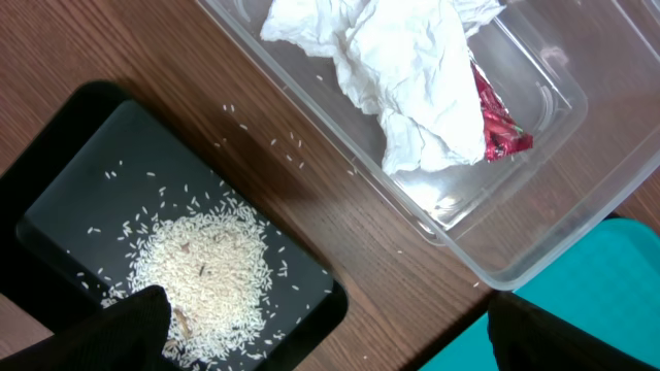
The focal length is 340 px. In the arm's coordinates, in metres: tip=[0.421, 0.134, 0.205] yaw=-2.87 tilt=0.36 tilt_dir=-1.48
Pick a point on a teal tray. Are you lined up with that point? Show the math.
Teal tray: pixel (596, 288)
Going straight down, the gripper lands at: (314, 199)
Offset right in the image ≈ 0.276 m
Offset up in the image ≈ -0.086 m
Image right, in the arm's axes = (cos(yaw), sin(yaw)) = (cos(-2.87), sin(-2.87)) = (-0.963, -0.268)
Image up, in the arm's axes = (-sin(yaw), cos(yaw)) = (0.268, -0.963)
Move = offset right × image right + offset up × image up = 0.276 × (-0.963, -0.268) + (-0.086) × (0.268, -0.963) = (-0.289, 0.009) m
Target = tip + move = (0.421, 0.134) + (-0.289, 0.009) = (0.132, 0.143) m
Distance to move = √((-0.289)² + 0.009²) = 0.289 m
Lined up (within 0.02 m)? 0.289 ≥ 0.02, so no
